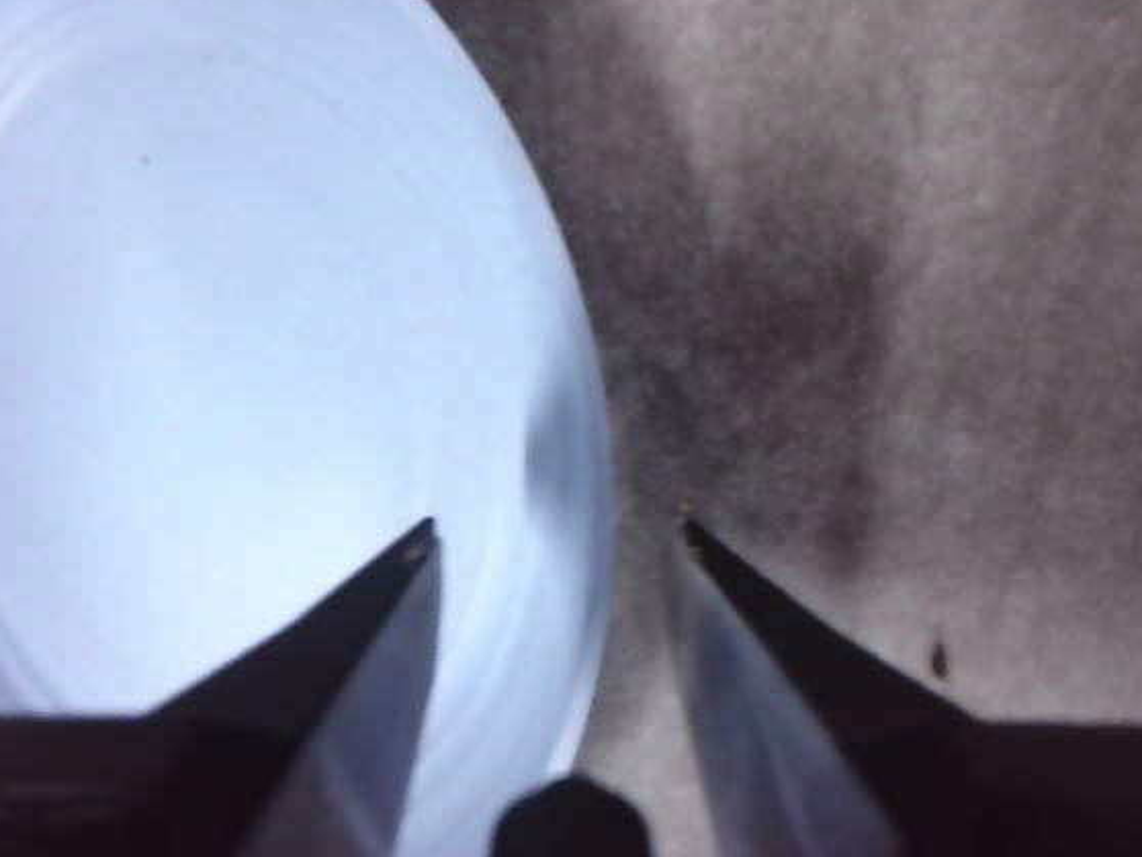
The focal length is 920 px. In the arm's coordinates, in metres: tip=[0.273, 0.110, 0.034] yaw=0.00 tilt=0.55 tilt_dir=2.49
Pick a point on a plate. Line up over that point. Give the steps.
Plate: at (195, 285)
Going straight down, the gripper lands at: (603, 561)
Offset right in the image ~ -0.078 m
Offset up in the image ~ 0.040 m
Image right, in the arm's axes = (cos(yaw), sin(yaw)) = (cos(0.00), sin(0.00)) = (1.000, 0.000)
Image up, in the arm's axes = (-sin(yaw), cos(yaw)) = (0.000, 1.000)
Move = offset right * image right + offset up * image up = -0.078 * (1.000, 0.000) + 0.040 * (0.000, 1.000) = (-0.078, 0.040) m
Target = tip + move = (0.273, 0.110) + (-0.078, 0.040) = (0.195, 0.150) m
Length of the move = sqrt((-0.078)**2 + 0.040**2) = 0.088 m
Lined up already (within 0.02 m)? 0.088 >= 0.02, so no
